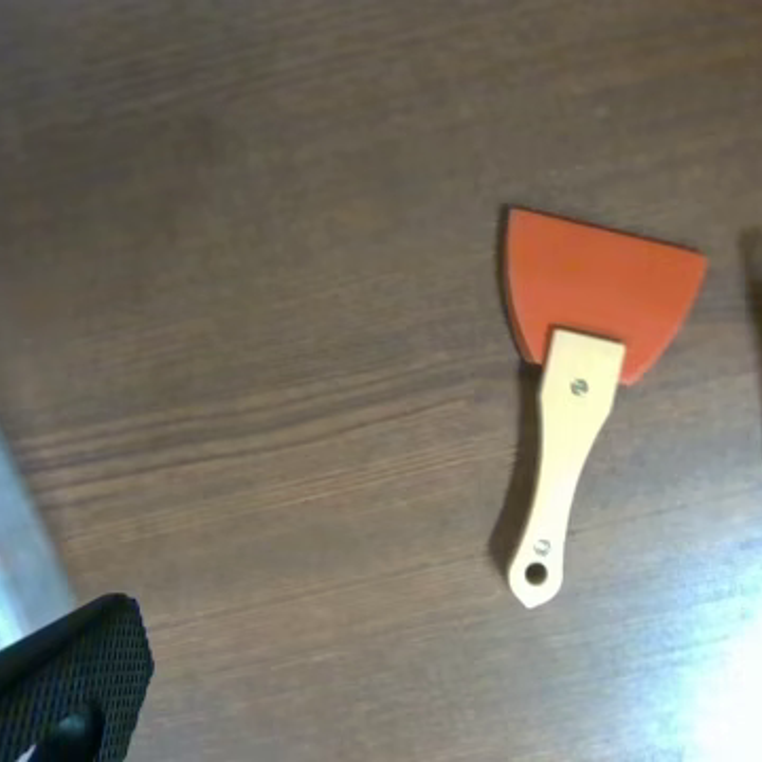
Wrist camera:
the wooden handle at 585,358 distance (gripper tips)	0.236 meters
